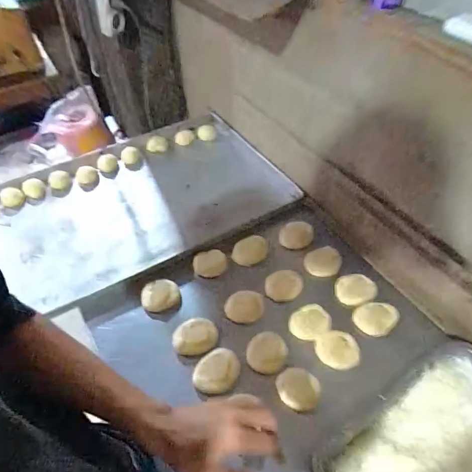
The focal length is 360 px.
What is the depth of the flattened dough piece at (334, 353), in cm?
63.4
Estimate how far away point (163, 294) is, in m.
0.710
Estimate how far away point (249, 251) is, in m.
0.777
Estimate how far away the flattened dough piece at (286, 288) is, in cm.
72.6
